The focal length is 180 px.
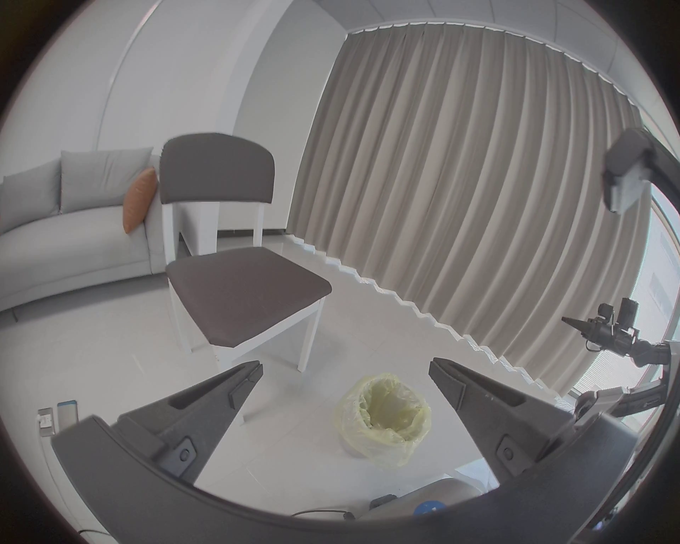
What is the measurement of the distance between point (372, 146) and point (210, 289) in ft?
6.050

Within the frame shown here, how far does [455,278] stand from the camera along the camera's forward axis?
1.274 meters

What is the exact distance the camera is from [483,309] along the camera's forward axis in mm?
1153

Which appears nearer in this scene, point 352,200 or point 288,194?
point 352,200

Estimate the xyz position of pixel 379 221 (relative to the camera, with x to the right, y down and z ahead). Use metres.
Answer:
(0.352, -0.462, 1.590)

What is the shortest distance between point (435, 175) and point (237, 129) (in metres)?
1.798

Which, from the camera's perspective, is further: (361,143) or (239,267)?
(361,143)

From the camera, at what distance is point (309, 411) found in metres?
0.566

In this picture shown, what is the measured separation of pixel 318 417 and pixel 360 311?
0.769 m

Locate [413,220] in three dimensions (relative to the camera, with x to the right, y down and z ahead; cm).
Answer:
(60.5, -43.8, 142.1)

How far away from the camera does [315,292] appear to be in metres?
0.491

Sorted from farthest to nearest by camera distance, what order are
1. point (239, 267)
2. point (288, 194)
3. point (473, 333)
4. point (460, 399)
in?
point (288, 194) > point (473, 333) > point (239, 267) > point (460, 399)

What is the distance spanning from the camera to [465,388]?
6.0 centimetres

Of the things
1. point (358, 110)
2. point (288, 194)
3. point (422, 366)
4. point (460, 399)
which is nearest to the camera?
point (460, 399)

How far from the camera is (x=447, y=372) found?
0.244ft

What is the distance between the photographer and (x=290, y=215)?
7.370 ft

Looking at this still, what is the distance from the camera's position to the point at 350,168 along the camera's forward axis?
1.737 m

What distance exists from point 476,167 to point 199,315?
1749mm

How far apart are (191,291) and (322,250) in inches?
69.02

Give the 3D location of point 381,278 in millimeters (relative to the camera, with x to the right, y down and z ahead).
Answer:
(380, 51, 1660)

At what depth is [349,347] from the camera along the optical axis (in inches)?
35.97

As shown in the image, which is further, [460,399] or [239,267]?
[239,267]

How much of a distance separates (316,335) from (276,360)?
0.259m
